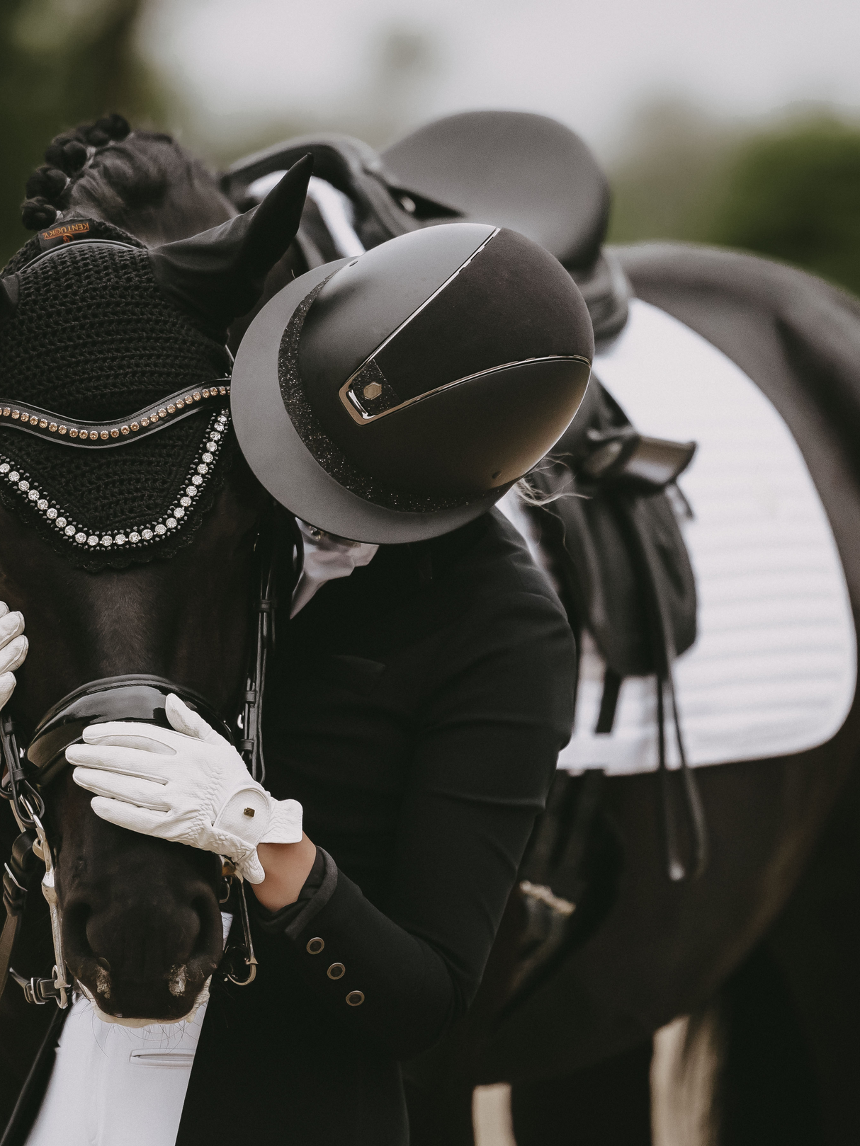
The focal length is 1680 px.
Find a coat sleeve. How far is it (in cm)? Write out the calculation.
Position in the image: (446, 832)
Edges: (360, 1035), (550, 598)
Apparent size = √((550 - 360)² + (1035 - 598)²) = 477 px
Actual size ≈ 41.2 cm
Distance from the camera = focal length · actual size / apparent size = 1680 · 41.2 / 477 = 145.1 cm
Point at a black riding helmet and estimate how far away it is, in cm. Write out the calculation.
Position in the image: (411, 381)
Edges: (252, 464), (579, 296)
Apparent size = √((579 - 252)² + (464 - 296)²) = 368 px
Actual size ≈ 29.4 cm
Distance from the camera = focal length · actual size / apparent size = 1680 · 29.4 / 368 = 134.2 cm
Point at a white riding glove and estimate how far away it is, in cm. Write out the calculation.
Position in the image: (183, 788)
Edges: (75, 744), (297, 840)
Apparent size = √((297 - 75)² + (840 - 744)²) = 242 px
Actual size ≈ 18.2 cm
Distance from the camera = focal length · actual size / apparent size = 1680 · 18.2 / 242 = 126.3 cm
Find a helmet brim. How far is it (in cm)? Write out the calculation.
Position in the image: (295, 456)
Edges: (242, 340), (391, 543)
Apparent size = √((391 - 242)² + (543 - 340)²) = 252 px
Actual size ≈ 20.5 cm
Distance from the camera = focal length · actual size / apparent size = 1680 · 20.5 / 252 = 136.7 cm
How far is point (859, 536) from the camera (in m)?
2.54
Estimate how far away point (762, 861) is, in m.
2.30
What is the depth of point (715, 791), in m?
2.22
